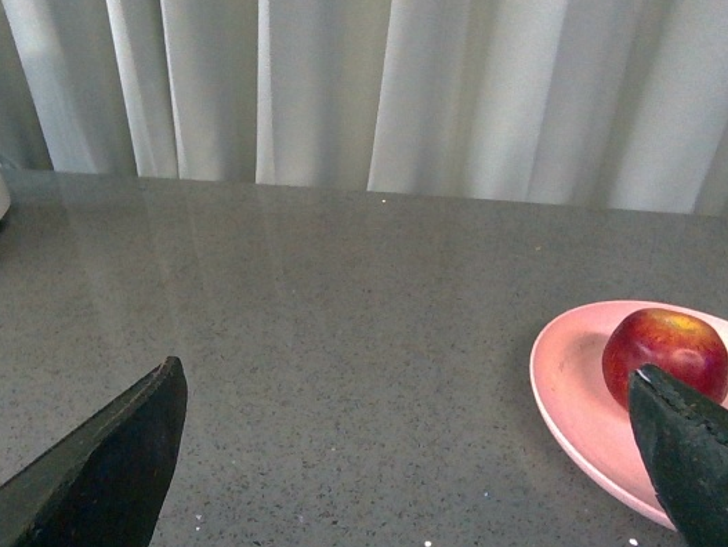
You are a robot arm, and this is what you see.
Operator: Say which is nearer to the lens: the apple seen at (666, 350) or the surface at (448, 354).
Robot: The apple seen at (666, 350)
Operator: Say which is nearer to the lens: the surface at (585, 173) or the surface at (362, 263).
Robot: The surface at (362, 263)
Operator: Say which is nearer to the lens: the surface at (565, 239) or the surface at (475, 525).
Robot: The surface at (475, 525)
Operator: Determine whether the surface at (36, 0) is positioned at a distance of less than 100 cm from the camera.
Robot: Yes
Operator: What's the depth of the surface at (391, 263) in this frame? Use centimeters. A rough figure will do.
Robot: 60 cm
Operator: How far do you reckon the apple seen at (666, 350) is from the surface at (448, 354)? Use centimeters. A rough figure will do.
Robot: 16 cm
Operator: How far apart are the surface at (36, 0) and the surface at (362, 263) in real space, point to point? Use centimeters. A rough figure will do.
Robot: 51 cm
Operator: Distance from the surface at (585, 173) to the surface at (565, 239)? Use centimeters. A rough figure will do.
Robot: 12 cm
